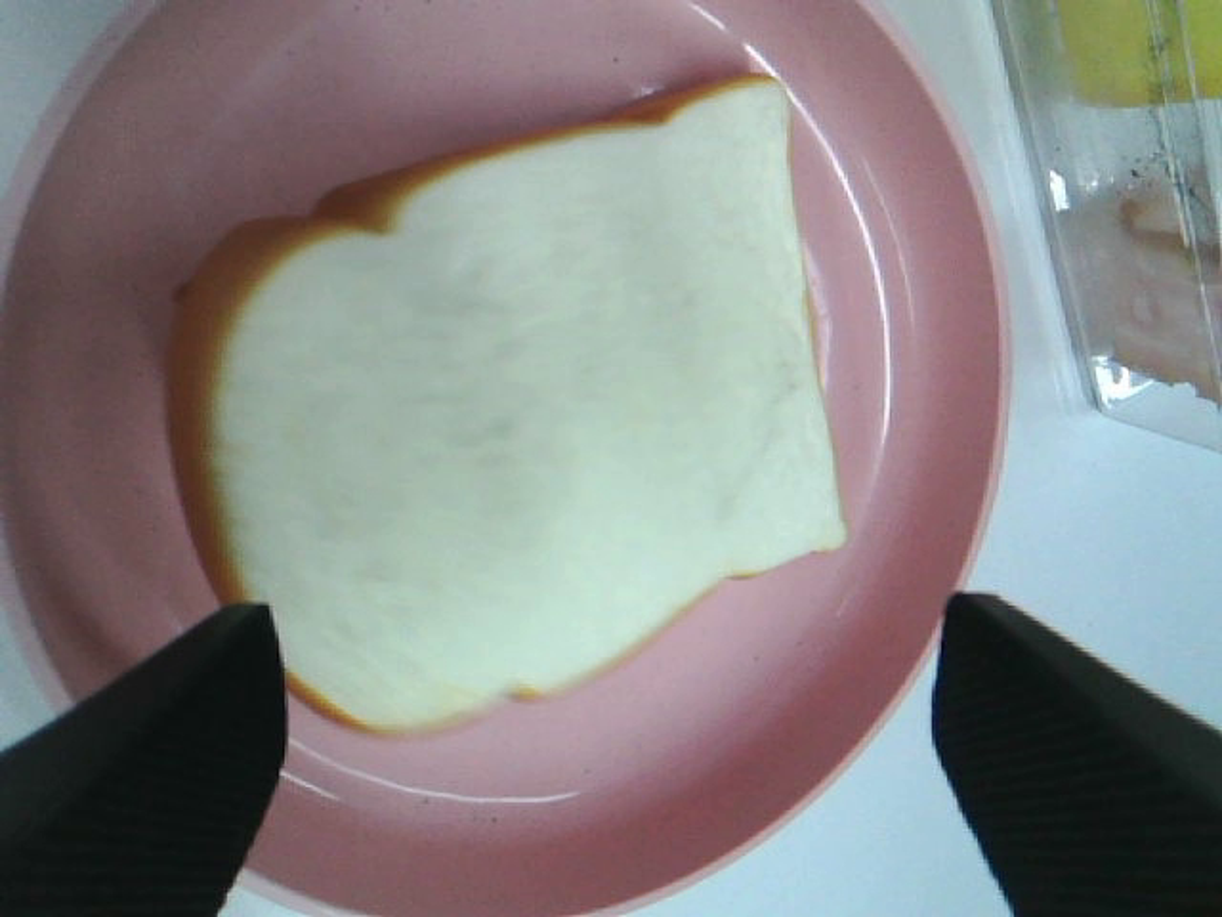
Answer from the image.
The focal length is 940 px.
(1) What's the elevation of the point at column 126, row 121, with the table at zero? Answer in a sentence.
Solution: The point at column 126, row 121 is 20mm above the table.
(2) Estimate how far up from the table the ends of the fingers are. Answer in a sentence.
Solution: The tool tip's height over the table is 94mm.
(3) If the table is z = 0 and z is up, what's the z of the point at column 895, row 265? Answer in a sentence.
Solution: The point at column 895, row 265 is 17mm above the table.
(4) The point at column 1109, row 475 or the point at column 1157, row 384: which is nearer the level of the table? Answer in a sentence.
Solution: Of the point at column 1109, row 475 and the point at column 1157, row 384, the point at column 1109, row 475 is lower.
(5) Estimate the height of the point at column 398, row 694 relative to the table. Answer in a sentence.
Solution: The point at column 398, row 694 is 30mm above the table.
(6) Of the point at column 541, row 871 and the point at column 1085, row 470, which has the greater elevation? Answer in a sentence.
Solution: Of the point at column 541, row 871 and the point at column 1085, row 470, the point at column 541, row 871 is higher.
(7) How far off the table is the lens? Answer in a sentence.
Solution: The lens's height over the table is 197mm.
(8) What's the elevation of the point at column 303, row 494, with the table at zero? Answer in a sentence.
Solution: Relative to the table, the height of the point at column 303, row 494 is 27mm.
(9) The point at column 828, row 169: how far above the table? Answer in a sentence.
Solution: Relative to the table, the height of the point at column 828, row 169 is 17mm.
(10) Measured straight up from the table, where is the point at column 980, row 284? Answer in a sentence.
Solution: The point at column 980, row 284 is 32mm above the table.
